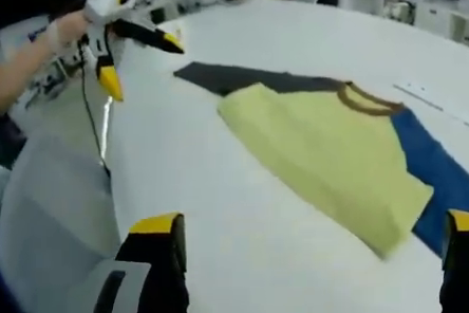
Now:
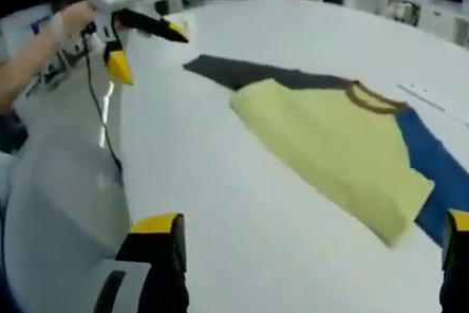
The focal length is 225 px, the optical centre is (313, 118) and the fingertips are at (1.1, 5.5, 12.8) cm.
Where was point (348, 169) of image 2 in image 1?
[338, 176]
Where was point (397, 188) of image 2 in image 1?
[392, 194]
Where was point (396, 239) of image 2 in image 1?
[391, 251]
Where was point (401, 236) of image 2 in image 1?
[396, 247]
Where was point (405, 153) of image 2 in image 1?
[401, 156]
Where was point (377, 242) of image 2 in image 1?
[371, 255]
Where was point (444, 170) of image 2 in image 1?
[443, 172]
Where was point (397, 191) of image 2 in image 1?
[392, 198]
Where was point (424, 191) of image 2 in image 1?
[422, 198]
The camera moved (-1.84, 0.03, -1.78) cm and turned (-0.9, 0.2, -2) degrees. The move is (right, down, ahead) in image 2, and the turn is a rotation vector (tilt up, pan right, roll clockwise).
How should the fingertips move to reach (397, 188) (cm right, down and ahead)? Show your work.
Match in image 1: (392, 194)
Lens distortion: too large to triangulate
Depth by eye ≈ 26.6 cm
Right of the camera ≈ 10.9 cm
Down from the camera ≈ 9.1 cm
Offset = (right, down, depth) - fingertips = (10.9, 9.1, 26.6) - (1.1, 5.5, 12.8) = (9.8, 3.6, 13.8) cm
Between the fingers? no
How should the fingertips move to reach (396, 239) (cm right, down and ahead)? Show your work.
Match in image 1: (391, 251)
Lens distortion: too large to triangulate
Depth by eye ≈ 21.5 cm
Right of the camera ≈ 9.4 cm
Down from the camera ≈ 13.7 cm
Offset = (right, down, depth) - fingertips = (9.4, 13.7, 21.5) - (1.1, 5.5, 12.8) = (8.3, 8.2, 8.7) cm
Between the fingers? no
